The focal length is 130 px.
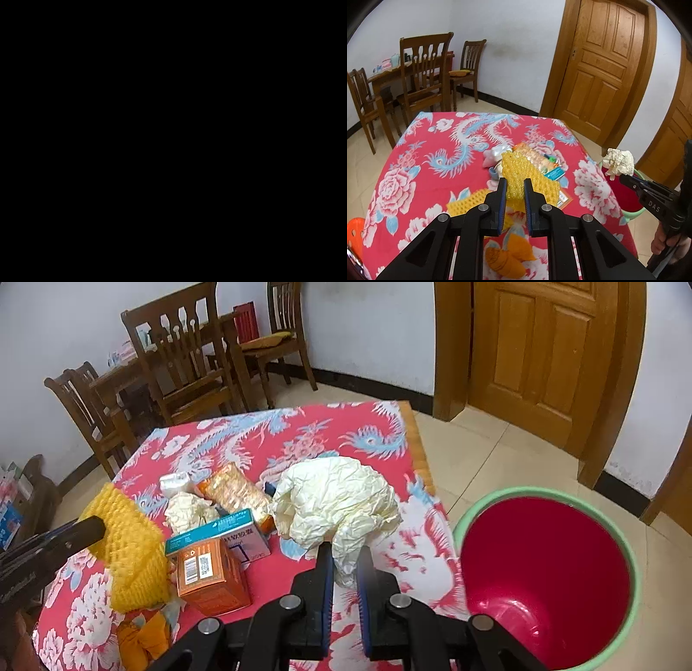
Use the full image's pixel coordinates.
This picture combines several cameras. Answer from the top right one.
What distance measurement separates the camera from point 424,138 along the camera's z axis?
0.979 ft

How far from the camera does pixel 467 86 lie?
1.836m

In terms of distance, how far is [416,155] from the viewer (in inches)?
9.97

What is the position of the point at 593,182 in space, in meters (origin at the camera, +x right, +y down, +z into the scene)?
(0.192, 0.086, 0.282)

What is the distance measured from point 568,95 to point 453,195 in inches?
63.19

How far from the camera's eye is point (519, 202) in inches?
4.51

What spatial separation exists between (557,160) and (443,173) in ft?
0.870

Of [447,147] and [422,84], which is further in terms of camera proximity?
[422,84]

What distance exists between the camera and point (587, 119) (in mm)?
1435

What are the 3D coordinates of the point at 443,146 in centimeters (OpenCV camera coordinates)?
(-17.8, -0.2, 29.2)

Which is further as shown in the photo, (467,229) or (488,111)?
(488,111)

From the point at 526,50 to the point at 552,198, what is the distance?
1.522 m

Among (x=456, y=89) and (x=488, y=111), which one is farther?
(x=456, y=89)

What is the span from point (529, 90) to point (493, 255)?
1530 millimetres

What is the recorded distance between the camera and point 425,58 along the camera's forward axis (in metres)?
0.601

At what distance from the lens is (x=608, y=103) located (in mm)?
1177

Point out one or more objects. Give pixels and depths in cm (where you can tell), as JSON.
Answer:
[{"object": "red flowered tablecloth", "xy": [422, 172], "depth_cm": 22.4}, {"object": "yellow foam fruit net", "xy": [519, 172]}]

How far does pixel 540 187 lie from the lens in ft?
0.434
